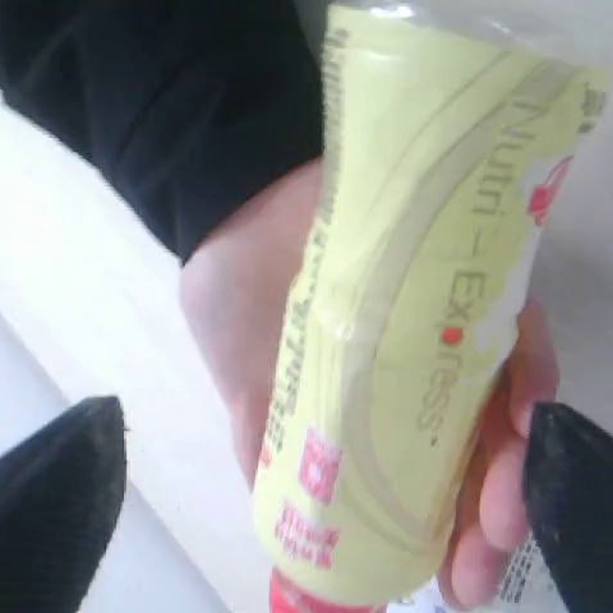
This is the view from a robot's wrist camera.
* **left or right from the jaws to the yellow bottle at pixel x=416, y=332:** Right.
* **L/R of the palm at pixel x=239, y=321 w.r.t. gripper:** Left.
* **fingertip plane to the palm at pixel x=239, y=321:** 8.6 centimetres.
* **forward distance from fingertips along the approach axis to the yellow bottle at pixel x=416, y=332:** 2.5 centimetres.
